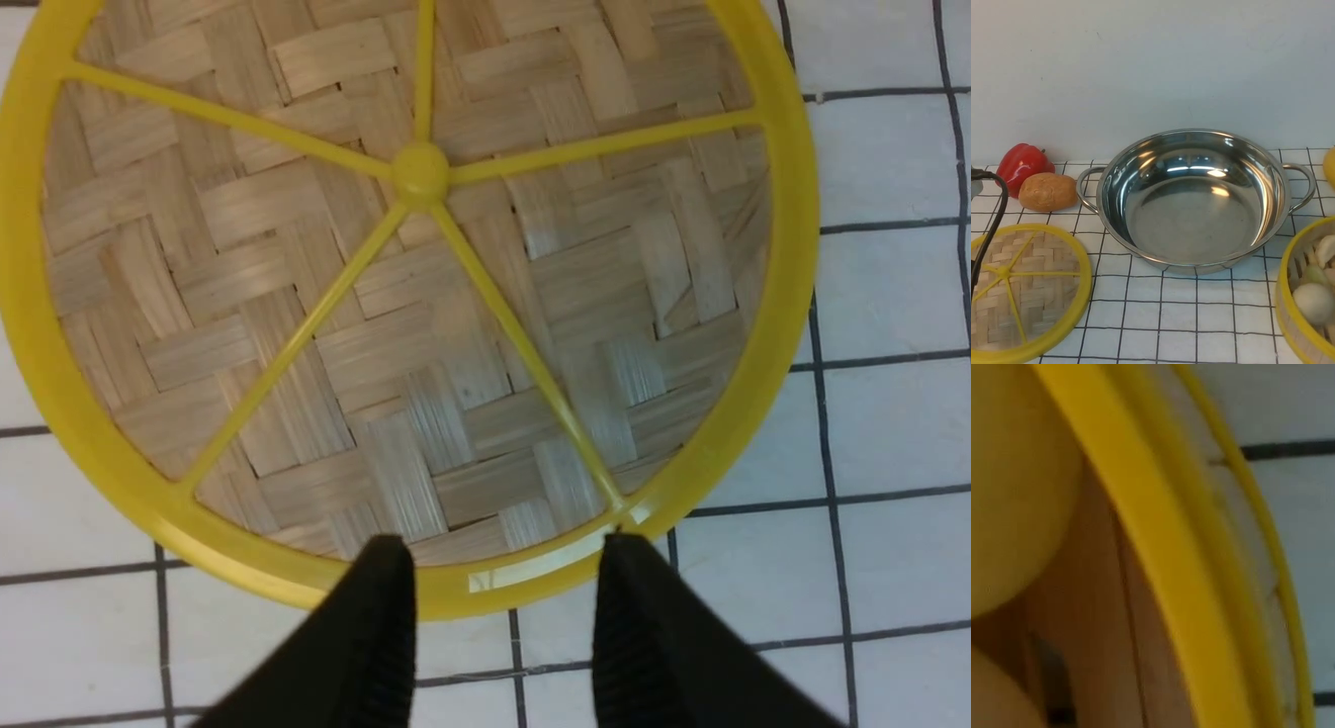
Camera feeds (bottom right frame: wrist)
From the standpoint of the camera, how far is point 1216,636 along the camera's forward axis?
8.6 centimetres

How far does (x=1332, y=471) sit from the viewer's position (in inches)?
5.84

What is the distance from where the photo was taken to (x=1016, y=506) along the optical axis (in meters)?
0.105

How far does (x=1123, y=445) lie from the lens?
0.084 metres

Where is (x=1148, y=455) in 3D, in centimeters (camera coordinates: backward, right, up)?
(-8.4, 0.0, 0.7)

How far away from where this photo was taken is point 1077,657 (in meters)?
0.129

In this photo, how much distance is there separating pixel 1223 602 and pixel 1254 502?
6.5cm

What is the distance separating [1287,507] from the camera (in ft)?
0.491

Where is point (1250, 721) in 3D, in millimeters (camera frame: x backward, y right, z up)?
(-88, 8, -15)

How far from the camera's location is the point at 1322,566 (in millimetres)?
150

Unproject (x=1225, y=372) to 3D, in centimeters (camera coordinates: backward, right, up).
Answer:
(-14.9, 1.1, 2.5)

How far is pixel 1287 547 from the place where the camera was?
0.493 feet

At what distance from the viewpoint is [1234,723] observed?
0.288 ft
